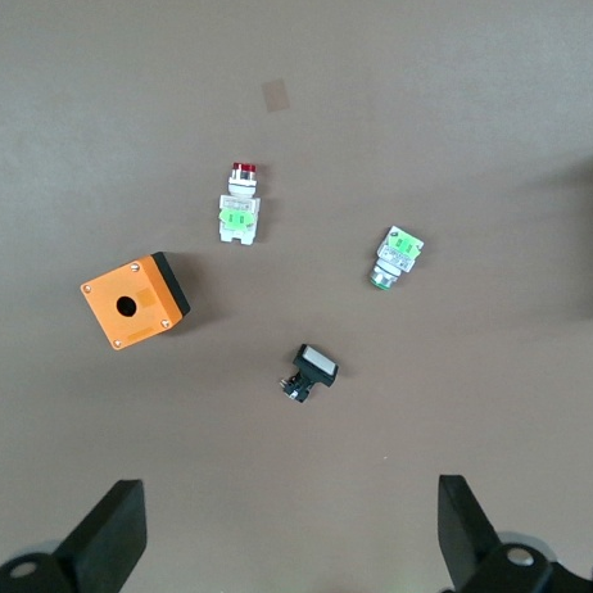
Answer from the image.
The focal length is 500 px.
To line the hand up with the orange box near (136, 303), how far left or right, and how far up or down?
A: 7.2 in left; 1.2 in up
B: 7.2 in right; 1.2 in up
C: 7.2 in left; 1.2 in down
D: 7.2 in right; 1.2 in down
A
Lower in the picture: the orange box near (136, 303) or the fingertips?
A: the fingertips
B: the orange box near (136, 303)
A
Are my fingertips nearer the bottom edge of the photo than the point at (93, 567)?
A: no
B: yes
A
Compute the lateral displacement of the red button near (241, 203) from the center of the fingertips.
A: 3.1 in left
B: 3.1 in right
A
